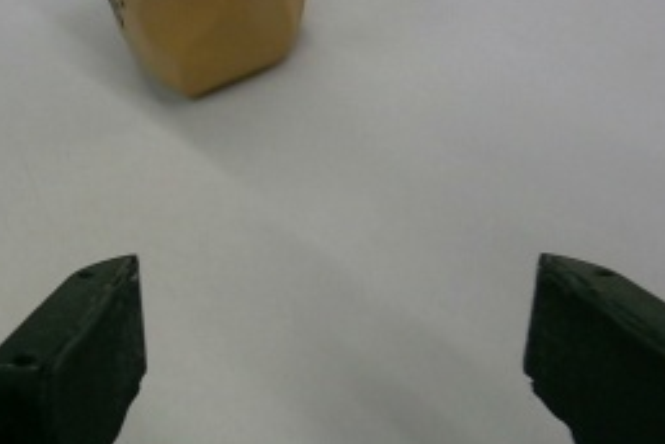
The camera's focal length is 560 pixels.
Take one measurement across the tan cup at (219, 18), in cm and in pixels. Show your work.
Real size: about 6.5 cm
Edges: (117, 18), (300, 18)
Apparent size = 300 - 117 = 183 px
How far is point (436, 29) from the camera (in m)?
0.226
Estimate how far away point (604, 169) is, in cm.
18.7
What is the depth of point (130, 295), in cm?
9.2
